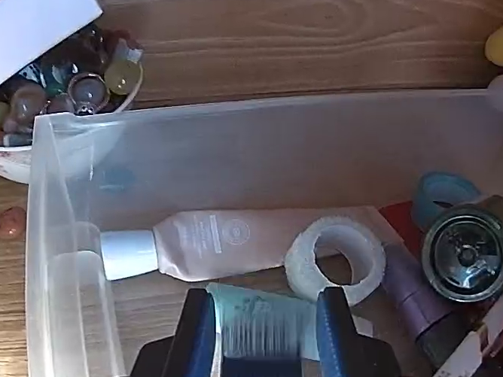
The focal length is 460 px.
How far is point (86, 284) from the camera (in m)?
0.179
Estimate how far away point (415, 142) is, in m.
0.229
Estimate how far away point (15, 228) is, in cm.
20.5
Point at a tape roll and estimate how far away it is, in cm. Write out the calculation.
Location: (342, 234)
Endpoints: (287, 253), (385, 266)
Span in the image = sqrt((385 - 287)**2 + (266 - 253)**2) = 99 px
Physical span ~ 4.2 cm
Distance = focal length * physical span / span in the image = 460 * 4.2 / 99 = 19.5 cm
